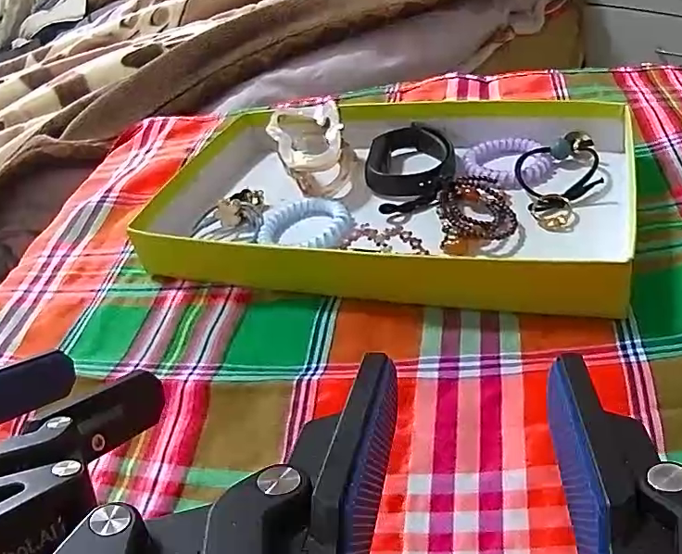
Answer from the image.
[request] Compared to the spot at [646, 412], how much farther from the lens is the spot at [183, 241]? I need it in mm. A rough figure will do.
[reply] 113 millimeters
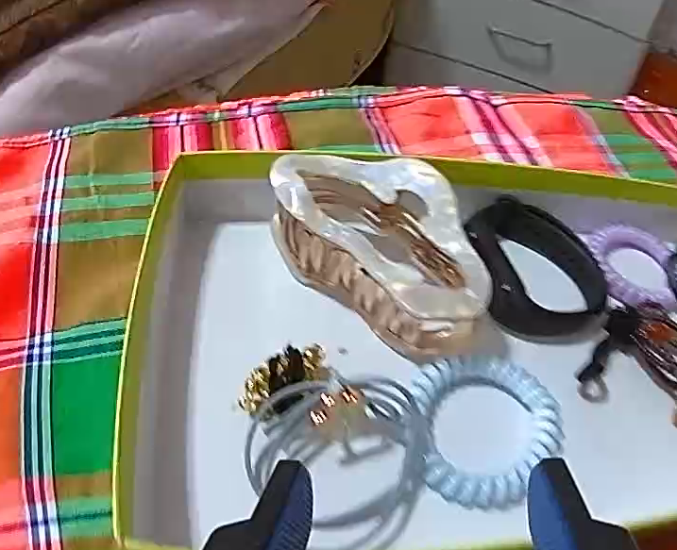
[request] Compared to the spot at [573, 129], how much farther from the lens is the spot at [581, 43]? I need it in mm. A rough figure will do.
[reply] 453 millimeters
